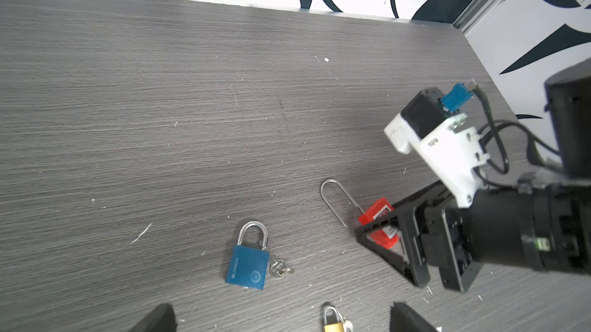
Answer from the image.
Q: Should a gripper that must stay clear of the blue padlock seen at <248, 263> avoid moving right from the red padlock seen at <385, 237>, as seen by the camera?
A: no
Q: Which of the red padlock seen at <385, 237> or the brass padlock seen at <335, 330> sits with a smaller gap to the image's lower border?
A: the brass padlock
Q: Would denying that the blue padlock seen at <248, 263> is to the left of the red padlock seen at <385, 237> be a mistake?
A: yes
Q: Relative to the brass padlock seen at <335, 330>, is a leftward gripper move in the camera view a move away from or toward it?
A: away from
